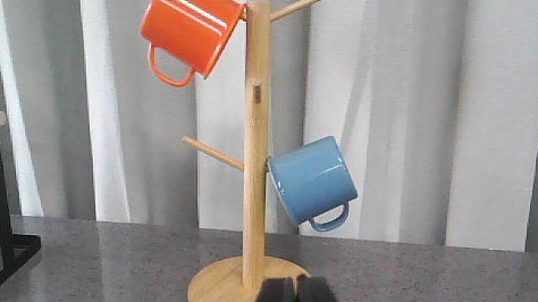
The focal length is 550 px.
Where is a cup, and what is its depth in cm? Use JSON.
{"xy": [188, 21], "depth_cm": 45.4}
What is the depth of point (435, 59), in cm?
62.2
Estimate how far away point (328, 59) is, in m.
0.620
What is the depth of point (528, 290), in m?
0.595
